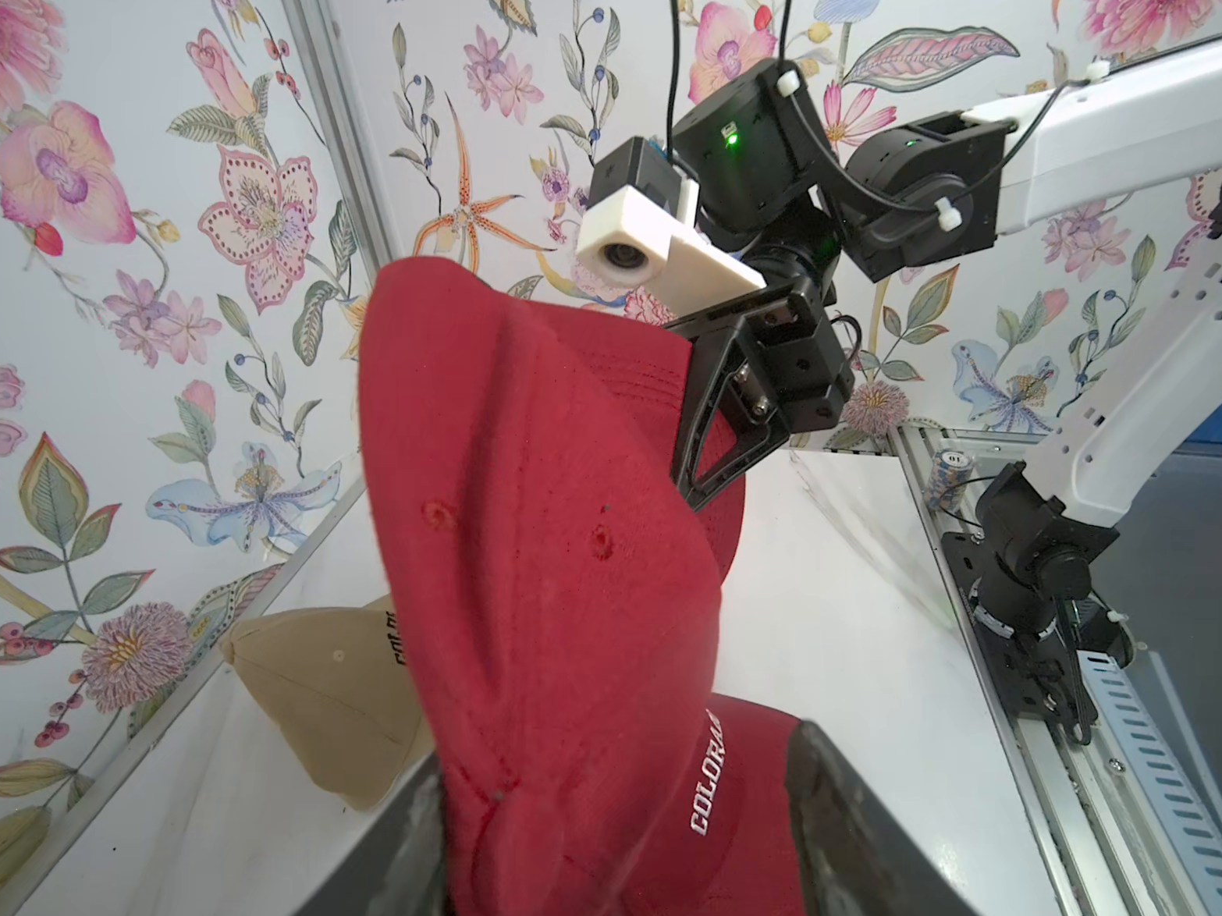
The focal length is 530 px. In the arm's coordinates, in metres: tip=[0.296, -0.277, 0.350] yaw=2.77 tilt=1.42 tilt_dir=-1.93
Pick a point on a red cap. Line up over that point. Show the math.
Red cap: pixel (544, 544)
Where the gripper would land: (643, 807)
Error right in the image ≈ -0.018 m
Error up in the image ≈ 0.029 m
Image right, in the arm's axes = (cos(yaw), sin(yaw)) = (cos(2.77), sin(2.77)) = (-0.932, 0.363)
Image up, in the arm's axes = (-sin(yaw), cos(yaw)) = (-0.363, -0.932)
Move = error right · image right + error up · image up = -0.018 · (-0.932, 0.363) + 0.029 · (-0.363, -0.932) = (0.006, -0.034) m
Target = tip + move = (0.296, -0.277) + (0.006, -0.034) = (0.302, -0.311) m
Length of the move = √(0.006² + (-0.034)²) = 0.035 m
Lined up to begin with (within 0.02 m)? 0.035 ≥ 0.02, so no
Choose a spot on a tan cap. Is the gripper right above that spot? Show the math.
Tan cap: pixel (320, 661)
Where the gripper would land: (643, 807)
Error right in the image ≈ -0.248 m
Error up in the image ≈ 0.188 m
Image right, in the arm's axes = (cos(yaw), sin(yaw)) = (cos(2.77), sin(2.77)) = (-0.932, 0.363)
Image up, in the arm's axes = (-sin(yaw), cos(yaw)) = (-0.363, -0.932)
Move = error right · image right + error up · image up = -0.248 · (-0.932, 0.363) + 0.188 · (-0.363, -0.932) = (0.163, -0.265) m
Target = tip + move = (0.296, -0.277) + (0.163, -0.265) = (0.459, -0.542) m
Length of the move = √(0.163² + (-0.265)²) = 0.311 m
Lined up (within 0.02 m)? 0.311 ≥ 0.02, so no
